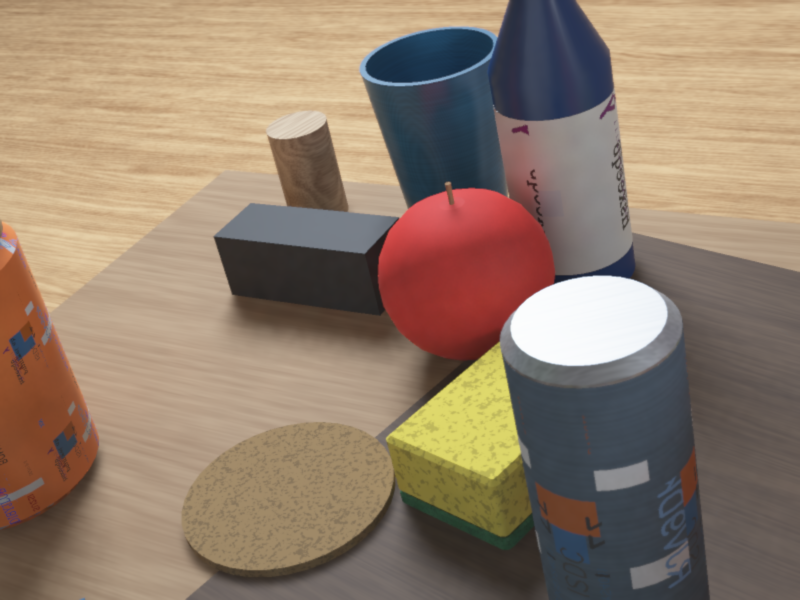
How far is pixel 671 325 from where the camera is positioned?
0.364 meters

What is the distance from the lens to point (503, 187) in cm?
67.7

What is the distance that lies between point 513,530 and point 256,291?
24.7 cm

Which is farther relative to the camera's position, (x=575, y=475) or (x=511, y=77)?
(x=511, y=77)

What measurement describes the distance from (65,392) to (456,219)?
18.8 centimetres

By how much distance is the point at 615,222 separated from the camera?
2.000 ft

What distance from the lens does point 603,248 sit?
0.611 m

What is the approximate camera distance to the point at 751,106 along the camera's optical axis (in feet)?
7.280

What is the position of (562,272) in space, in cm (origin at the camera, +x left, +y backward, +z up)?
(-7.8, -61.7, 1.3)

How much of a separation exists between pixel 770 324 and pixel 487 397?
0.148 metres

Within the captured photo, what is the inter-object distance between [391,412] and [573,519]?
0.204m

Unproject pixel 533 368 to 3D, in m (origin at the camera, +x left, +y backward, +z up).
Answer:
(-0.038, -0.361, -0.019)

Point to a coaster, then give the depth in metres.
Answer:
(288,499), 0.535 metres

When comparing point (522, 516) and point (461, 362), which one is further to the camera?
point (461, 362)

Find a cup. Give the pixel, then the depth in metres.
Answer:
(437, 111), 0.630 metres

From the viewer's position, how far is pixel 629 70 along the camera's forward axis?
8.022 ft

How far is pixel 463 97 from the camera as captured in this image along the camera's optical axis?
62.9 centimetres

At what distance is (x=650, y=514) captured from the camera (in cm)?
37.9

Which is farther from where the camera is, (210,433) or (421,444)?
(210,433)
